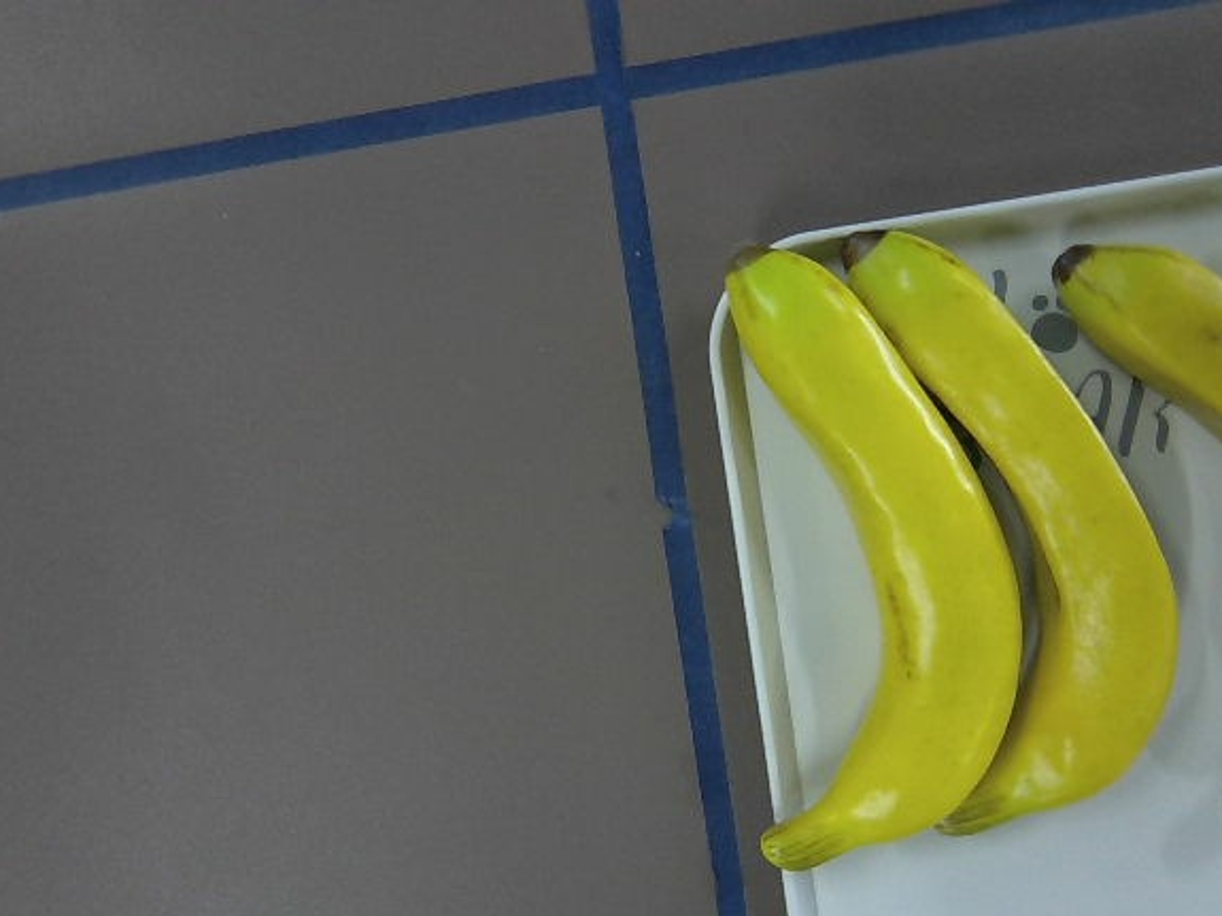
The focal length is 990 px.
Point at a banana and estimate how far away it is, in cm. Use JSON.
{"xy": [931, 732], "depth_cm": 29.8}
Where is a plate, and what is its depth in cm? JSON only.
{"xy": [1106, 904], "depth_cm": 33.4}
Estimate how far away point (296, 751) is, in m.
0.34
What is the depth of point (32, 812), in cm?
35.1
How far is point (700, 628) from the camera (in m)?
0.33
